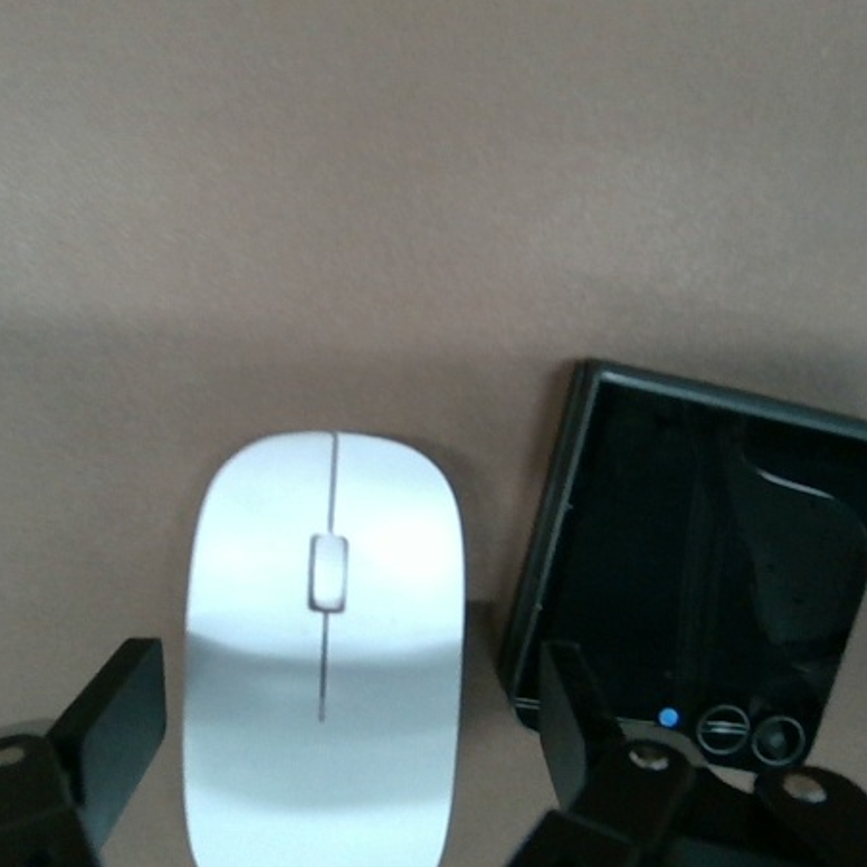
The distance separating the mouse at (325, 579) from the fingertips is 0.035m.
